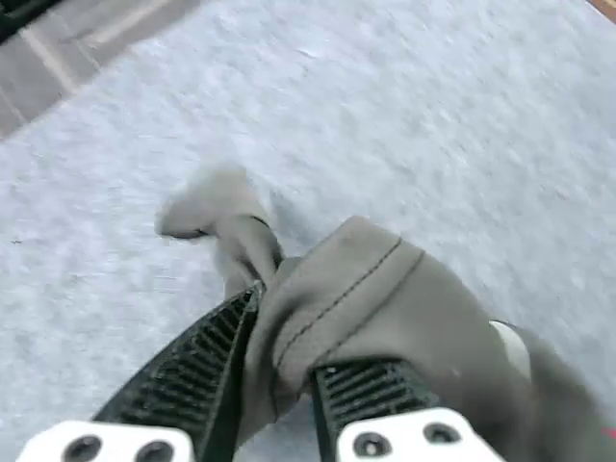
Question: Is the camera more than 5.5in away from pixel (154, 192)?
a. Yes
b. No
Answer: a. Yes

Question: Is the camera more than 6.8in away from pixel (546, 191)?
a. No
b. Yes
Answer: b. Yes

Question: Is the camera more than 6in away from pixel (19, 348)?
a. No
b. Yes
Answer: b. Yes

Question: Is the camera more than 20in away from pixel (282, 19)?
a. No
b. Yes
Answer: a. No

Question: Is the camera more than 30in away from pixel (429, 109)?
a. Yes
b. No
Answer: b. No

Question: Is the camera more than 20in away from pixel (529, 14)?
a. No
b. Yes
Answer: a. No

